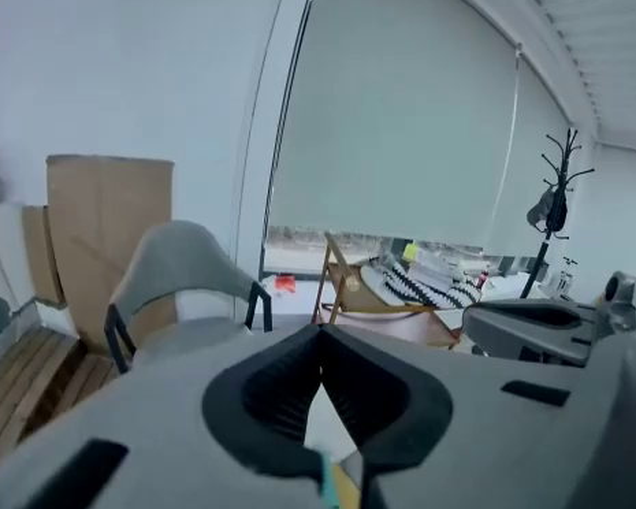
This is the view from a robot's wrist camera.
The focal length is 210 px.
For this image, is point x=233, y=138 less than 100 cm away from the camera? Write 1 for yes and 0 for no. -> 1
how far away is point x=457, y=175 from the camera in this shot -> around 113.3 cm
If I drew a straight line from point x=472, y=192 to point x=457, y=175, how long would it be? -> around 21.9 cm
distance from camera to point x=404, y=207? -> around 113.0 cm
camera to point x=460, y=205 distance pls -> around 123.6 cm
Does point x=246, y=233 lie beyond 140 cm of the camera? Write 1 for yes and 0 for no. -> 0
